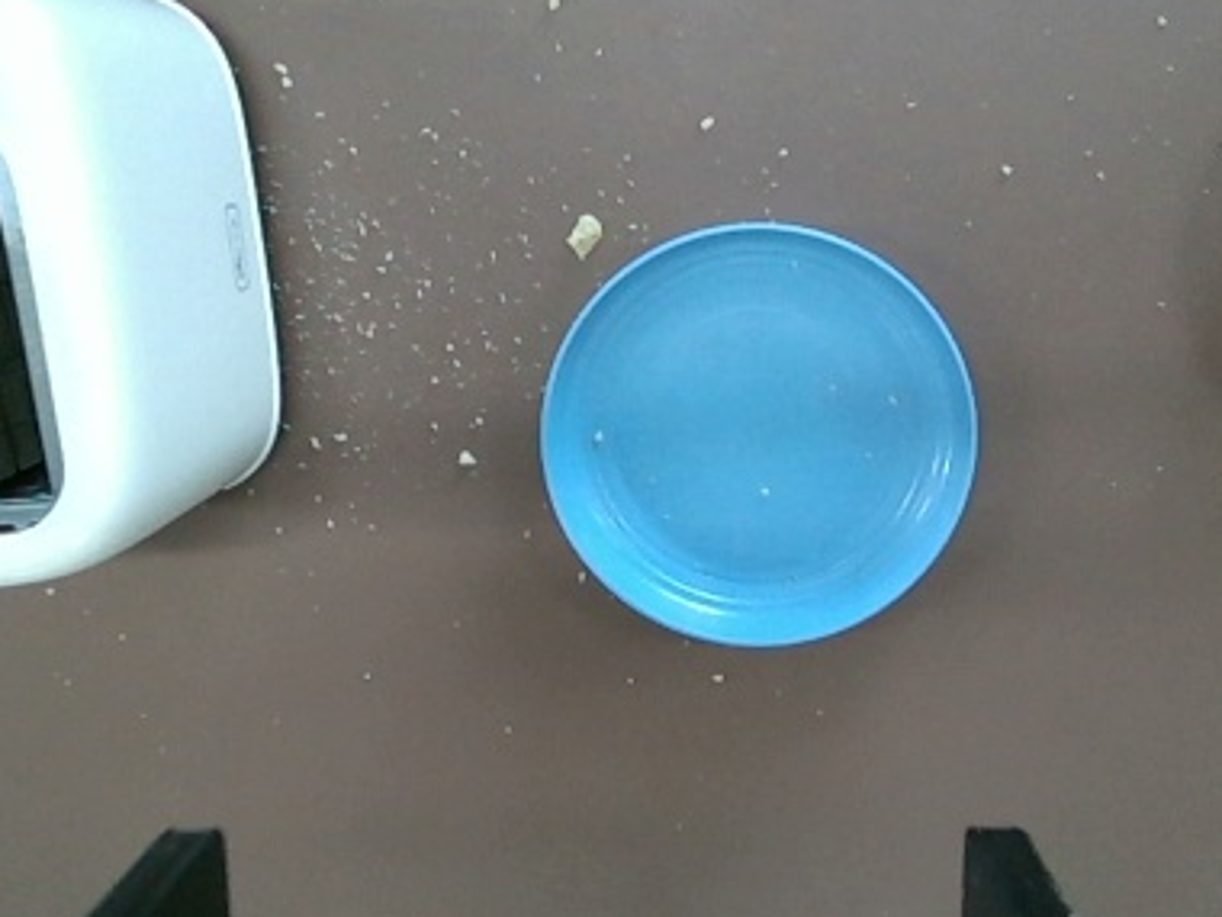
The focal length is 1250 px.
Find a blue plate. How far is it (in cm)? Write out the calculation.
Location: (757, 419)
Edges: (607, 283), (907, 583)
Size in the image = √((907 − 607)² + (583 − 283)²) = 424 px
Physical size ≈ 19.7 cm
Depth = focal length × physical size ÷ size in the image = 1250 × 19.7 ÷ 424 = 58.1 cm
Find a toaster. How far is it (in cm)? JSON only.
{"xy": [43, 127], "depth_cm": 42.0}
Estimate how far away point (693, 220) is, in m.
0.57
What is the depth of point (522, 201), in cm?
57.6
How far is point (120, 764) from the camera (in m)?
0.64
